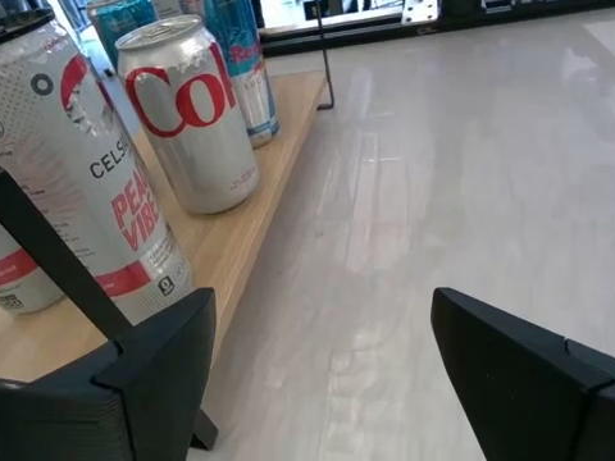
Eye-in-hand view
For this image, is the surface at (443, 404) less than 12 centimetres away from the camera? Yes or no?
no
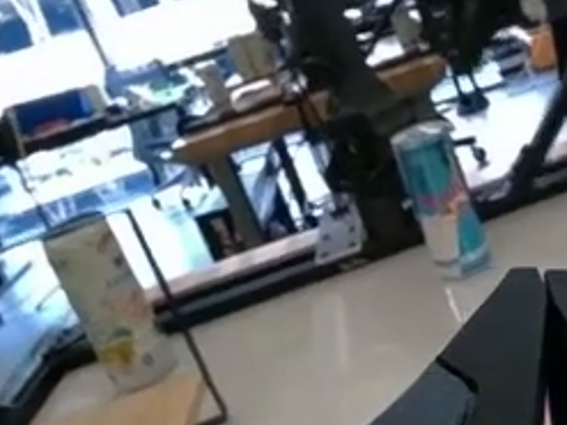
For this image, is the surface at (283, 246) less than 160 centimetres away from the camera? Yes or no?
yes
